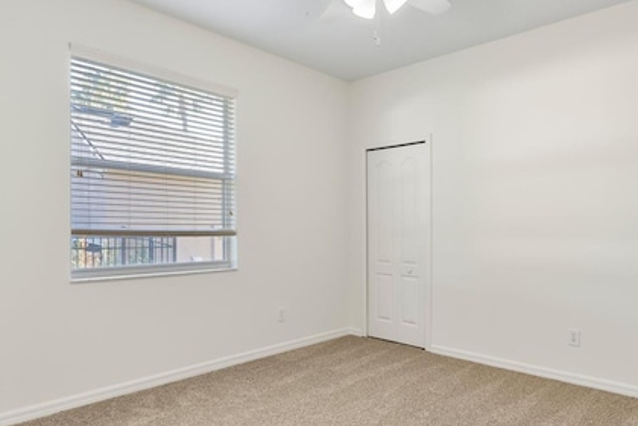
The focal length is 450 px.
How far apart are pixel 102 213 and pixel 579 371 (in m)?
3.56

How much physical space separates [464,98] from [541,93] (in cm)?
64

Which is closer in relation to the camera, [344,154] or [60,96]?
[60,96]

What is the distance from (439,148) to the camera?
160 inches

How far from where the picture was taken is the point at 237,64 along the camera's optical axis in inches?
151

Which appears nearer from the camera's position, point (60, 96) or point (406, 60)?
point (60, 96)

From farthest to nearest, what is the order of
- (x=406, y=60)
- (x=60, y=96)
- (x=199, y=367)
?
(x=406, y=60), (x=199, y=367), (x=60, y=96)

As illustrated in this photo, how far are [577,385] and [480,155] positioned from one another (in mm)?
1917

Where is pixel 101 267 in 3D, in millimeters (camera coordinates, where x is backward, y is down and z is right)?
(-3052, 369, -1467)

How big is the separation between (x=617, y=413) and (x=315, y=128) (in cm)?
333

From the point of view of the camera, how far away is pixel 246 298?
383 centimetres

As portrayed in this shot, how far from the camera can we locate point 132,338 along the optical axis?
3.12m

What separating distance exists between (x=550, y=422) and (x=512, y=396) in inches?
16.0

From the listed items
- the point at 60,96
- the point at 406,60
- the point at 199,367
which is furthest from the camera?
the point at 406,60

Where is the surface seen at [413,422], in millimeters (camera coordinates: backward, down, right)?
(-2567, 1231, 559)

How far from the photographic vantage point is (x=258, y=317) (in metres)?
3.91

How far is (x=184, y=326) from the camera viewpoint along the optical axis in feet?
11.2

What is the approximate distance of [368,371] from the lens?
3.50m

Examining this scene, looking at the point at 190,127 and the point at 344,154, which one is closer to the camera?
the point at 190,127

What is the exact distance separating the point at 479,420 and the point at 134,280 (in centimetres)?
243

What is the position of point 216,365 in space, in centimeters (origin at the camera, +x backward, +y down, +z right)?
(-358, 123, -82)

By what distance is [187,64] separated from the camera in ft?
11.5

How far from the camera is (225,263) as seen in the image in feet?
12.4
